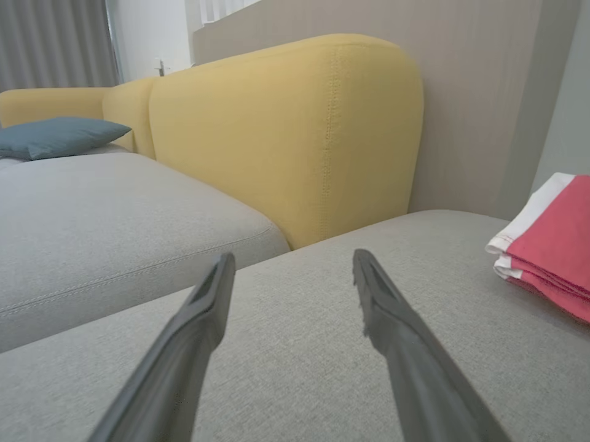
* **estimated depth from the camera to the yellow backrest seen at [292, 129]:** 56.8cm.
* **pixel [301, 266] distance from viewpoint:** 34.9cm.
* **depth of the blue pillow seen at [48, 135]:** 121.0cm.
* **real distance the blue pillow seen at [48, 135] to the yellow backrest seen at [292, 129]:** 121.2cm.
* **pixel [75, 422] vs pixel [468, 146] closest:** Pixel [75, 422].
